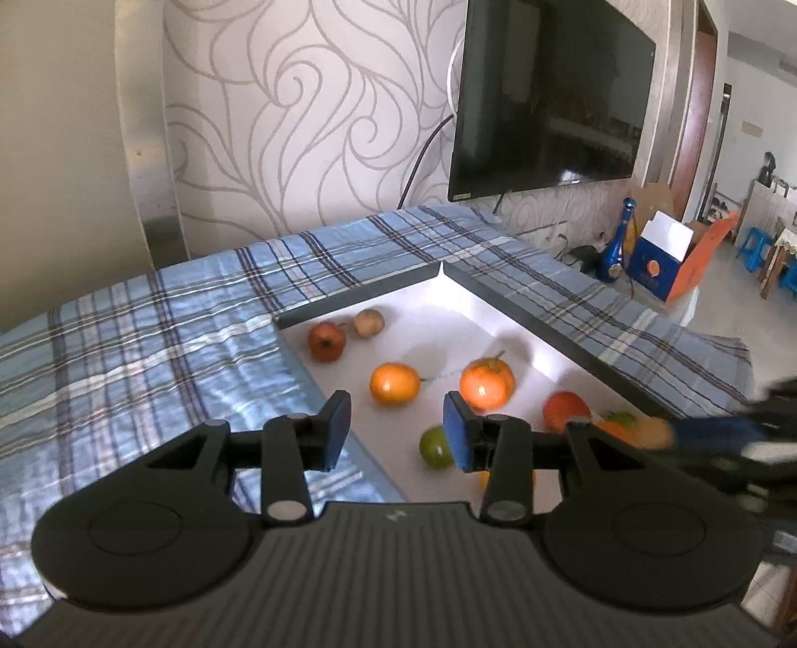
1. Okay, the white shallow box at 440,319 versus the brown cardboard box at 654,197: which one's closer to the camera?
white shallow box
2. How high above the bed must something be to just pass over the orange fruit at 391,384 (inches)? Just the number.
1.3
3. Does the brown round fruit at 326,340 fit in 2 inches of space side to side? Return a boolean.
True
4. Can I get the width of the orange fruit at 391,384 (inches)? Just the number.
1.4
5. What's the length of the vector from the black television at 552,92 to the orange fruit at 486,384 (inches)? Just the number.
28.3
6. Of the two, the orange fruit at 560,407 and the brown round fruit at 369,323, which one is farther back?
brown round fruit
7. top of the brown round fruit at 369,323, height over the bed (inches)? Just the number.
0.9
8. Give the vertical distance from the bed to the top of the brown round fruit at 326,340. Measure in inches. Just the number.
1.1
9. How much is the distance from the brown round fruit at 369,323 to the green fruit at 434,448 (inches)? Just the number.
5.2
